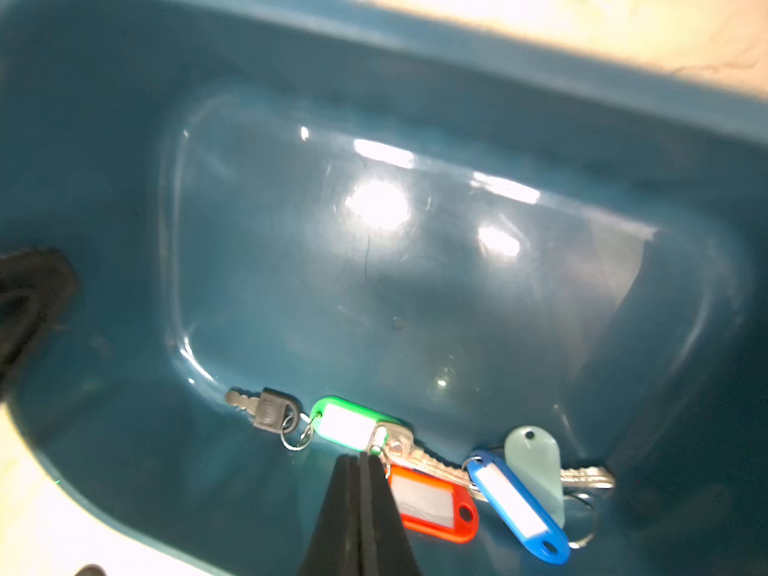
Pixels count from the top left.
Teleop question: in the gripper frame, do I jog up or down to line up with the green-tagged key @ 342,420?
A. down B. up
A

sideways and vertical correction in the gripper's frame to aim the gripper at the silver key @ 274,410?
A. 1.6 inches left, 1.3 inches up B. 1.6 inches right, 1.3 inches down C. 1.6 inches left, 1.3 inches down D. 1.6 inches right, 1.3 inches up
C

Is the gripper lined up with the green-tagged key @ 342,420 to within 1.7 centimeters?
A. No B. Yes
A

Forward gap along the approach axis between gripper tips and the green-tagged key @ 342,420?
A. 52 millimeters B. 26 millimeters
A

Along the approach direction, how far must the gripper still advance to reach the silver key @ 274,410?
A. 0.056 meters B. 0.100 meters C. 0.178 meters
A

